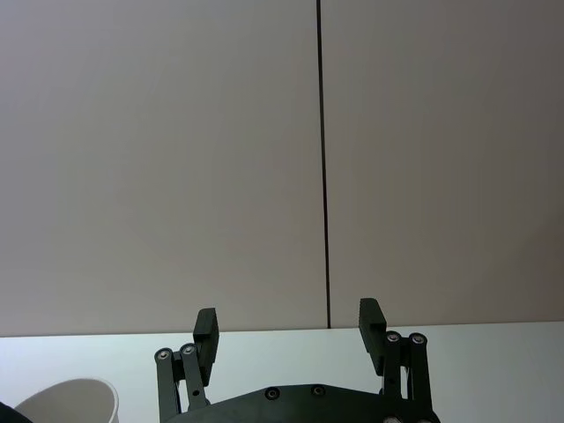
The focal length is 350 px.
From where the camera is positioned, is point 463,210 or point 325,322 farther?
point 325,322

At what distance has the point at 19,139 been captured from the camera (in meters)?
0.43

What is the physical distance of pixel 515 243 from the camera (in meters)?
0.44

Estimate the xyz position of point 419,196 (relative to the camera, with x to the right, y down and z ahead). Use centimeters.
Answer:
(17.1, -2.0, 42.6)

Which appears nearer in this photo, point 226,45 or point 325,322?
point 226,45

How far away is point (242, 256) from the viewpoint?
472 millimetres

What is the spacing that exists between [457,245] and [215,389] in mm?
355

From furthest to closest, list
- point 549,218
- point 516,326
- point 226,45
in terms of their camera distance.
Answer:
1. point 516,326
2. point 549,218
3. point 226,45

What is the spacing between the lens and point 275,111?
40.2 cm

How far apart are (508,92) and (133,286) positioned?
0.54m

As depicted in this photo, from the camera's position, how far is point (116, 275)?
0.49 metres

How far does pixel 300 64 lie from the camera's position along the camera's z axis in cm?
38.3

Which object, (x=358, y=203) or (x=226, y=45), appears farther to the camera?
(x=358, y=203)

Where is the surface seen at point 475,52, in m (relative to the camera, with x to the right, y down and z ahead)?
(0.207, -0.169, 0.365)

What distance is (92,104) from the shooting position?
1.351ft

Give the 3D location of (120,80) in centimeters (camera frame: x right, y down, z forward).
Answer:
(-18.6, -15.3, 40.1)

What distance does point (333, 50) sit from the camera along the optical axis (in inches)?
14.78

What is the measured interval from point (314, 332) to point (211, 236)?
0.658ft

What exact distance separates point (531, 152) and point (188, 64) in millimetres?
407

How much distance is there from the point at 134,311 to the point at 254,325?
180 millimetres

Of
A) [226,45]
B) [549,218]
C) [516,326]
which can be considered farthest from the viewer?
[516,326]

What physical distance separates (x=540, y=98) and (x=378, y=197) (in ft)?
0.66

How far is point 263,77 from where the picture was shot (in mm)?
390
